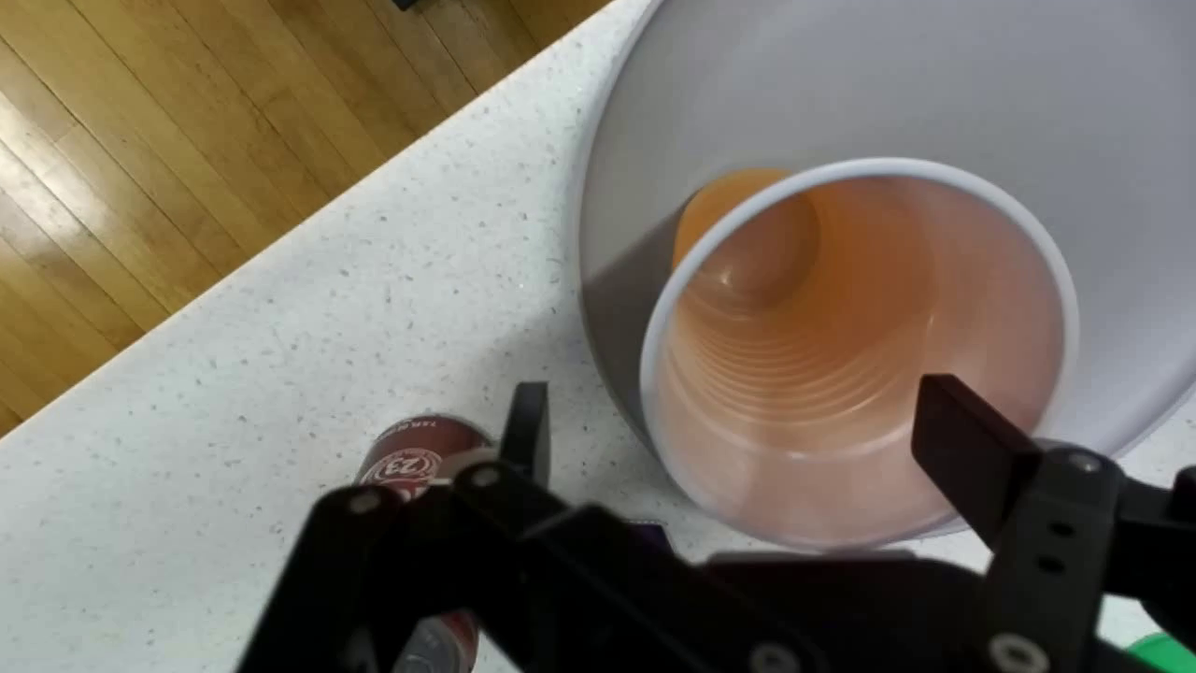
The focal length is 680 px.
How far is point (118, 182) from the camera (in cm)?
107.4
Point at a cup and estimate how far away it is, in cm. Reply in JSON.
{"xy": [870, 272], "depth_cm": 22.3}
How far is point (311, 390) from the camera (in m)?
0.28
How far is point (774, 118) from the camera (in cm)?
24.2
